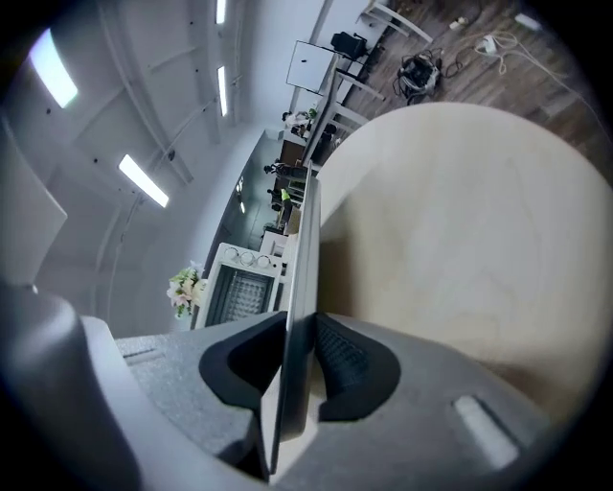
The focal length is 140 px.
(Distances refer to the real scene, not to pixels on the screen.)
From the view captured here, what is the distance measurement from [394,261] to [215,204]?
392.1cm

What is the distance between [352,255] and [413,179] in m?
0.09

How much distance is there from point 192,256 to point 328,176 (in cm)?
352.8

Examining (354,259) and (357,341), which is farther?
(354,259)

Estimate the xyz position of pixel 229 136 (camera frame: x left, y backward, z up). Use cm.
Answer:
(234.6, -366.5, 330.4)

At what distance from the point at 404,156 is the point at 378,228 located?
71mm

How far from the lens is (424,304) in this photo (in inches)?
2.36

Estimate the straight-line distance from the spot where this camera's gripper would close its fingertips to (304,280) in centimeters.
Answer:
2.4

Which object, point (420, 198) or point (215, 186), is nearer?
point (420, 198)

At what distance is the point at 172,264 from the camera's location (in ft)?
8.35

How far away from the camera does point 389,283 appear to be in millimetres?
92

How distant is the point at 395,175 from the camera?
114 mm

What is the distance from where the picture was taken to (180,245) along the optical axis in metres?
2.69

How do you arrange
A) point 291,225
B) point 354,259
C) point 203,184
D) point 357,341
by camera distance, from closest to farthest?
point 357,341, point 354,259, point 291,225, point 203,184

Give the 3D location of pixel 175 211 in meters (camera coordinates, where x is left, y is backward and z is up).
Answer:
(3.069, -2.757, 0.724)

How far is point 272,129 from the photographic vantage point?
4.12m

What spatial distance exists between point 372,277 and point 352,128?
2.92m

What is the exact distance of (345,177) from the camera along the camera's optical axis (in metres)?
0.23

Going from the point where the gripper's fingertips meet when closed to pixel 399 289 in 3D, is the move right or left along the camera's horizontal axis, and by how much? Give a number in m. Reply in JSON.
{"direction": "right", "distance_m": 0.068}

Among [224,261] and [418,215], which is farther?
[224,261]

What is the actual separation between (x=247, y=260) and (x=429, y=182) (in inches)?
21.19

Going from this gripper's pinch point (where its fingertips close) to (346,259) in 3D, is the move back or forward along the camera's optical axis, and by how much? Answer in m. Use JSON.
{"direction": "forward", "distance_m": 0.050}

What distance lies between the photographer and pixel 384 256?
0.10m

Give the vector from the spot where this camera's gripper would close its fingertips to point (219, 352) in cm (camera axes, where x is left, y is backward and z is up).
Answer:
(2.8, 6.0, 0.7)

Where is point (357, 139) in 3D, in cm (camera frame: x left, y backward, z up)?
(-9.6, -22.0, 18.3)

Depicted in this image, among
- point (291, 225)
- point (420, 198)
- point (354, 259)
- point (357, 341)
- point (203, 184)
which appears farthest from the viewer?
point (203, 184)

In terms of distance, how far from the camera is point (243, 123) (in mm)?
3938
